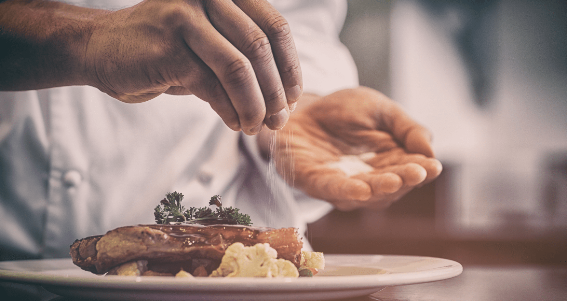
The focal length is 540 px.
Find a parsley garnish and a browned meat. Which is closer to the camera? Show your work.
Parsley garnish: at (197, 214), depth ~ 35.6 cm
Browned meat: at (177, 243), depth ~ 31.3 cm
Compare the depths: 31.3 < 35.6
Answer: browned meat
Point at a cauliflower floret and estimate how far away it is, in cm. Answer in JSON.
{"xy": [254, 263], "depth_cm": 29.0}
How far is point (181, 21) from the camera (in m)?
0.287
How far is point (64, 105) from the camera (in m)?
0.475
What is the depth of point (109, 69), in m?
0.333
